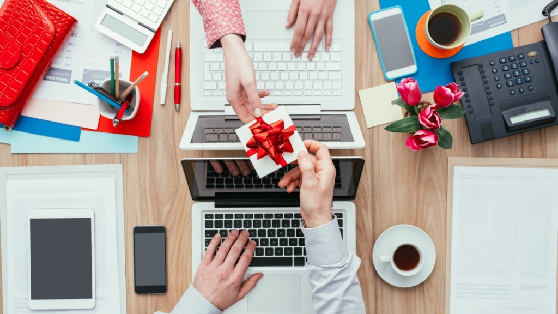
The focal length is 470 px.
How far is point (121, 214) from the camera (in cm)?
95.0
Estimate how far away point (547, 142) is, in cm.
94.3
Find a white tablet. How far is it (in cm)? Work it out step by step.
Location: (61, 259)
Endpoints: (61, 209), (61, 309)
Size in the image = 309 - 209 = 100 px
Actual size ≈ 19.8 cm
Distance = focal length · actual size / size in the image = 470 · 19.8 / 100 = 93.1 cm
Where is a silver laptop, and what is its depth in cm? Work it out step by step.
Location: (266, 227)
Endpoints: (183, 169), (353, 251)
Size in the image = √((353 - 183)² + (251 - 169)²) = 189 px
Actual size ≈ 36.9 cm
Distance = focal length · actual size / size in the image = 470 · 36.9 / 189 = 91.8 cm
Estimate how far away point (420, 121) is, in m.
0.843
